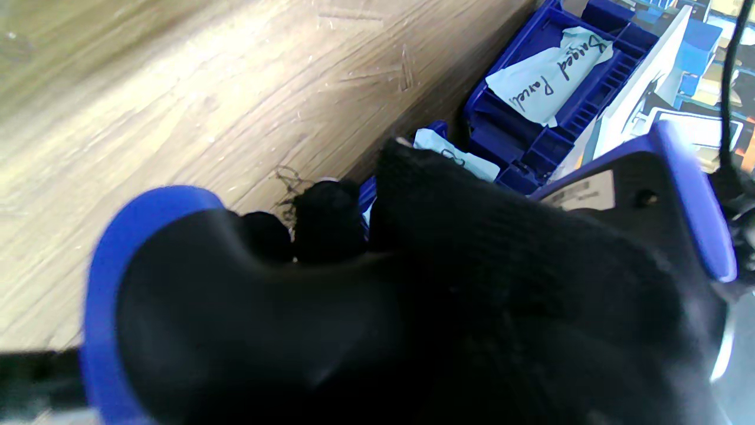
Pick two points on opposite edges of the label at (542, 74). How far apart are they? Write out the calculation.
Physical size ≈ 13.0 cm
Opposite edges: (514, 109), (581, 27)
Size in the image = √((581 − 514)² + (109 − 27)²) = 106 px
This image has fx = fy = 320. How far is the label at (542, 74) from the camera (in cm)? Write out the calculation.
Distance from the camera = focal length × physical size / size in the image = 320 × 13.0 / 106 = 39.2 cm
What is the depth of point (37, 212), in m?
0.136
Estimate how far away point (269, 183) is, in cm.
23.7
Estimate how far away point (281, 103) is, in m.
0.197
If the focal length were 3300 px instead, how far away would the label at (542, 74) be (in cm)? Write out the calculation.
Distance from the camera = focal length × physical size / size in the image = 3300 × 13.0 / 106 = 404.7 cm
